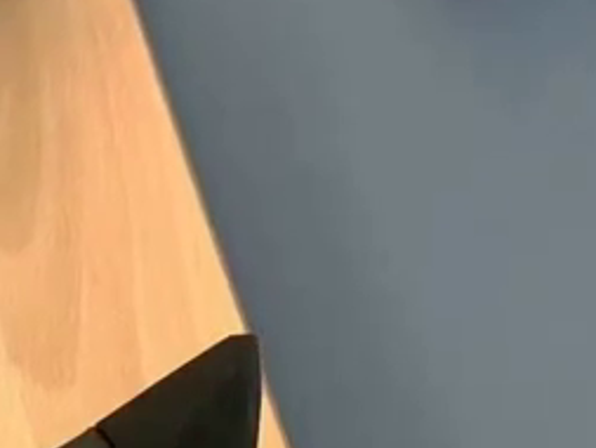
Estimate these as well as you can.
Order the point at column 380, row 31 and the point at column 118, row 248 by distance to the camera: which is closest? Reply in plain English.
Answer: Comparing the point at column 380, row 31 with the point at column 118, row 248, the nearer to the camera is the point at column 118, row 248.
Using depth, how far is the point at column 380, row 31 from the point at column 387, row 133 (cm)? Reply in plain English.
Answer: The distance of the point at column 380, row 31 from the point at column 387, row 133 is about 4.5 centimeters.
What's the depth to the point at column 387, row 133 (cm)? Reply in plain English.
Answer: The estimated depth of the point at column 387, row 133 from the camera is 30.6 centimeters.
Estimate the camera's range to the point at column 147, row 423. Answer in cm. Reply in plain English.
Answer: From the viewpoint of this photo, the point at column 147, row 423 is 7.7 centimeters away.
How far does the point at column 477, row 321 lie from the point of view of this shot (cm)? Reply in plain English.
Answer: The point at column 477, row 321 is at a depth of 28.3 centimeters.
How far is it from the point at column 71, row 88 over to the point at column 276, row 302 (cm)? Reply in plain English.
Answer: The segment joining the point at column 71, row 88 and the point at column 276, row 302 has a length of 10.5 centimeters.
